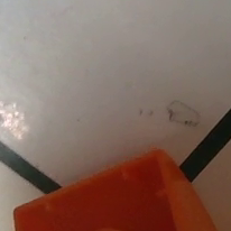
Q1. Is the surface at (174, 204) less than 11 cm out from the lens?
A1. Yep.

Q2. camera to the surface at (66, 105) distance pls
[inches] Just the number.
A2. 3.4

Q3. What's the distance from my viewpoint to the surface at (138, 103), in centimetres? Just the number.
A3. 8.4

